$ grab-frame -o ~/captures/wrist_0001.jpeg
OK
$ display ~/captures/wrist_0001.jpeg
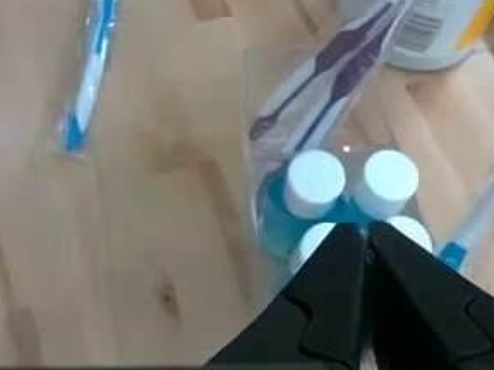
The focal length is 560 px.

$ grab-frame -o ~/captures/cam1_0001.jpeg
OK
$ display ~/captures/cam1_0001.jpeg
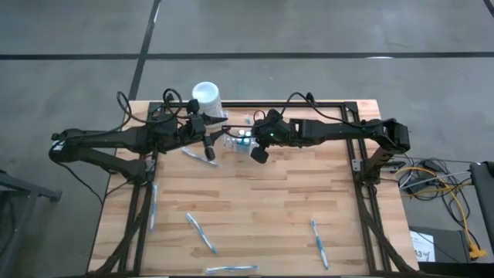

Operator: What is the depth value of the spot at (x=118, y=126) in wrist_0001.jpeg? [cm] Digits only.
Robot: 32.7
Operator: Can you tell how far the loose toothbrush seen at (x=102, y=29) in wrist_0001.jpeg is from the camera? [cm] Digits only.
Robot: 34.6
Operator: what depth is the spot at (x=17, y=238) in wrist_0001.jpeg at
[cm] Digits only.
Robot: 29.8
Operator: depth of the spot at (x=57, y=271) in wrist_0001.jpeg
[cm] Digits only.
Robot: 29.2
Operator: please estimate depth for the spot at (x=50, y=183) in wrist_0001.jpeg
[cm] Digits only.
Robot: 31.1
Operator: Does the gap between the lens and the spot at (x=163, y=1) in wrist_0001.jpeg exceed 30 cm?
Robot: yes
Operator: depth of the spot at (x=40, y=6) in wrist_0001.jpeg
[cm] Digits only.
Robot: 35.9
